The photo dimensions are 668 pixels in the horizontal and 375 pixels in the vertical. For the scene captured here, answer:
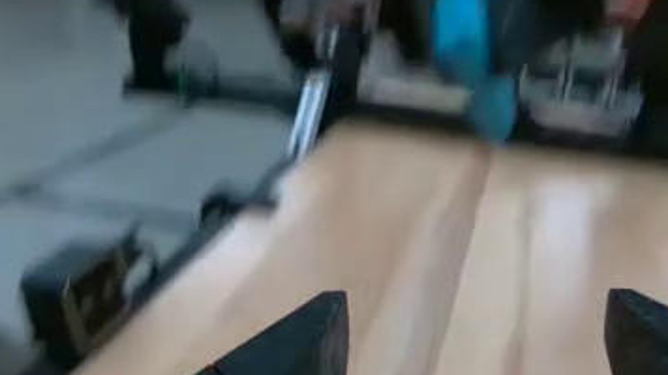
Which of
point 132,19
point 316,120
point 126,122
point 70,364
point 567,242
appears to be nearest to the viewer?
point 70,364

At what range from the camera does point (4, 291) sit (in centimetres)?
179.6

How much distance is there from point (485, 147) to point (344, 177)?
0.587 feet

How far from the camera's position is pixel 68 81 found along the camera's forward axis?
3.648m

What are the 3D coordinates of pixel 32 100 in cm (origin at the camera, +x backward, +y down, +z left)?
(-332.1, -44.0, 151.1)

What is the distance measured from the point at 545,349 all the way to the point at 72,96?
3453 millimetres

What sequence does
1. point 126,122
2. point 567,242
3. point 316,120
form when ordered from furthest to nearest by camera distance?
point 126,122
point 316,120
point 567,242

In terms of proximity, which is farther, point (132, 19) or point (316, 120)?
point (132, 19)

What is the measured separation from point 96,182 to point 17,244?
1.562ft

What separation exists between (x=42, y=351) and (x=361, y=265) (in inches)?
7.81

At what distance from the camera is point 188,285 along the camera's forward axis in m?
0.409

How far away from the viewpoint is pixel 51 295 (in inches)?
12.65

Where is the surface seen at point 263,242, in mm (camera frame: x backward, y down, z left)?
(-461, 41, 50)

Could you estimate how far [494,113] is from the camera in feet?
0.582

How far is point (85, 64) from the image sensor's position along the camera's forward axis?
156.29 inches

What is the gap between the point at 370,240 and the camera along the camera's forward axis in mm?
465

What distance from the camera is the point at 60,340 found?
0.330 meters

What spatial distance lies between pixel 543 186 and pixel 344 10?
38.0cm

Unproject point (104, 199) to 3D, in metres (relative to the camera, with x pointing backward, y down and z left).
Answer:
(-2.311, 0.047, 0.815)

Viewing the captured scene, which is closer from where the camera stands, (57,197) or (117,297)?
(117,297)

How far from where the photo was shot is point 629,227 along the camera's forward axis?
48.8 cm

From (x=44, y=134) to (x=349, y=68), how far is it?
255.5 cm

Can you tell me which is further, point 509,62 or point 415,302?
point 415,302
